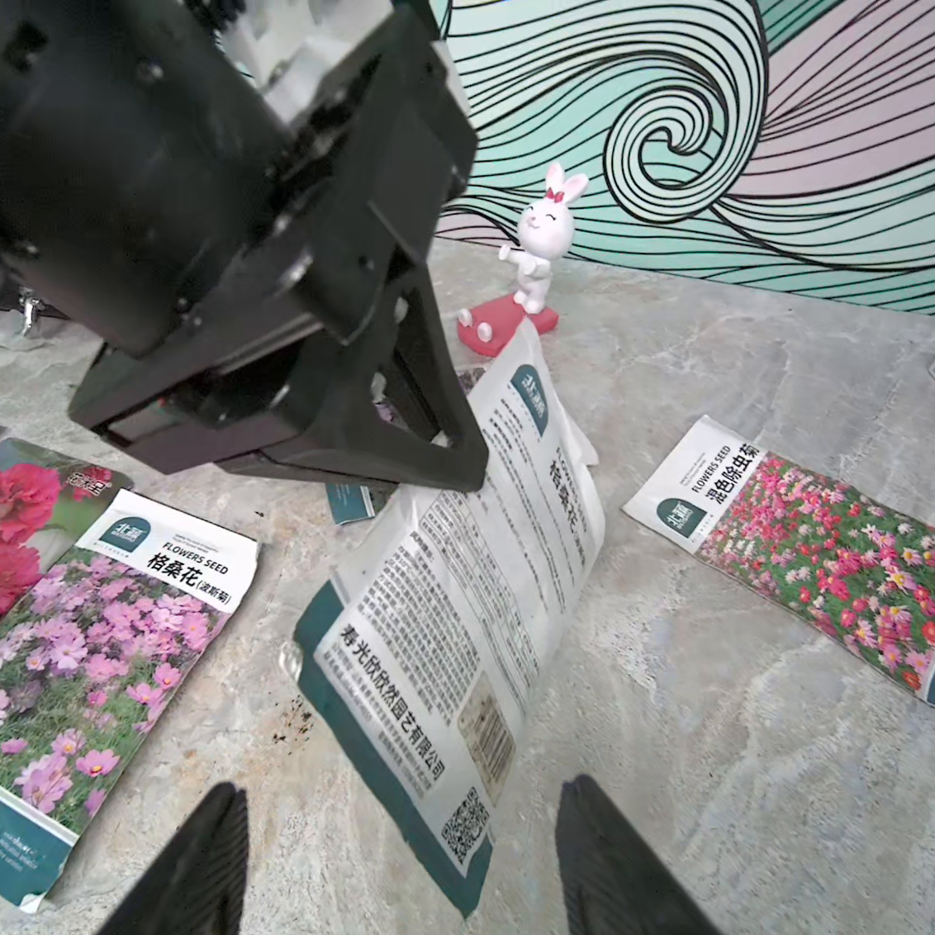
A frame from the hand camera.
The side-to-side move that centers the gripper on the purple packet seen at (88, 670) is 15 centimeters to the left.
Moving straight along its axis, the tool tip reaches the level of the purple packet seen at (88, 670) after 14 centimeters.
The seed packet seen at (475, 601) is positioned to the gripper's right.
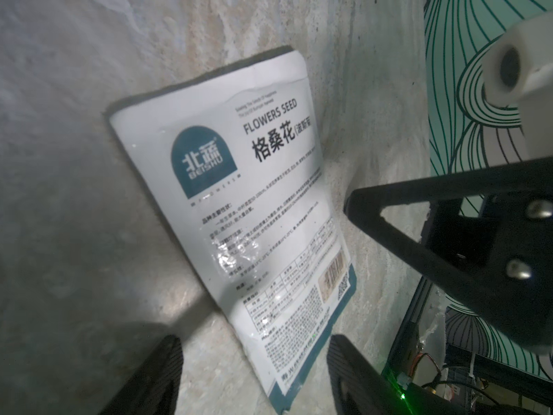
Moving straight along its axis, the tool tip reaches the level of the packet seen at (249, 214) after 4 centimeters.
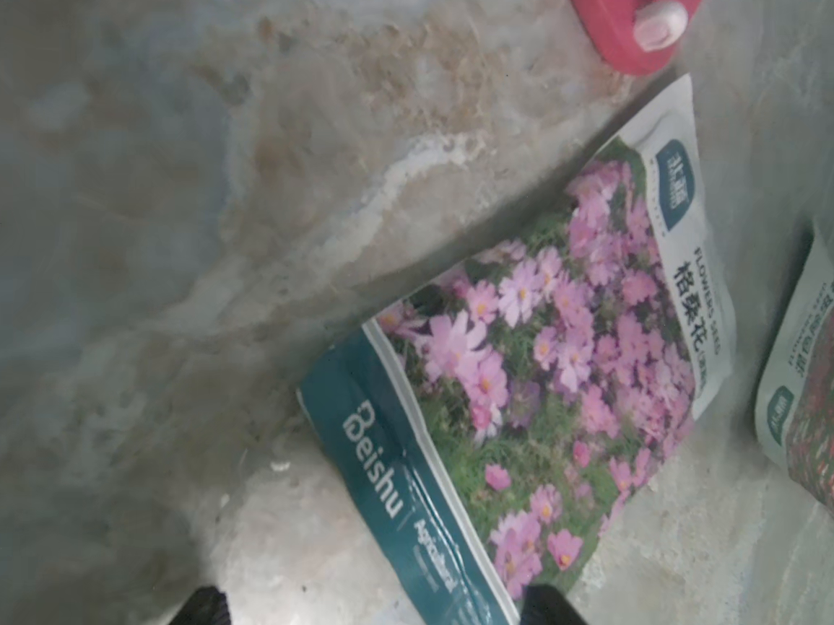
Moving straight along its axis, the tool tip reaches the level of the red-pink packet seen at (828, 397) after 15 centimeters.
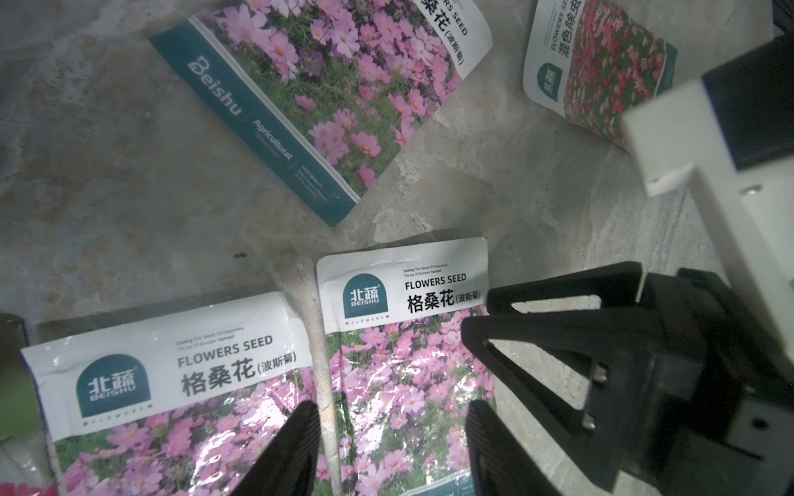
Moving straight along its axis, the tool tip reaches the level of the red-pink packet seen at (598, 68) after 21 centimeters.
